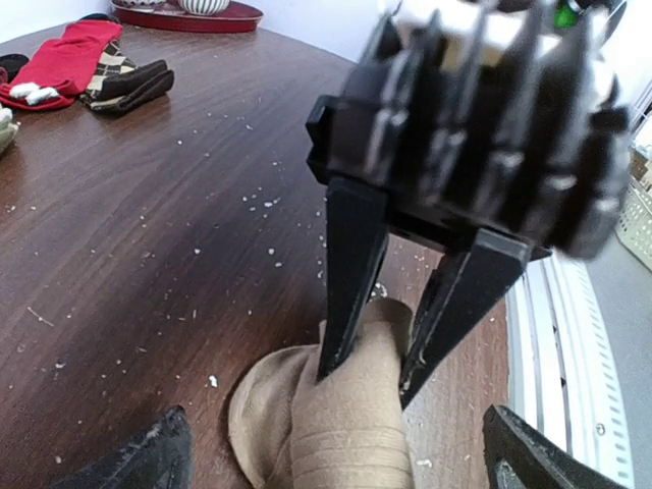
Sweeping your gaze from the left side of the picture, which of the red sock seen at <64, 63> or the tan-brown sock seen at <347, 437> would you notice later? The tan-brown sock
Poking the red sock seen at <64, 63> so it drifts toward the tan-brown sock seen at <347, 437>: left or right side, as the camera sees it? Left
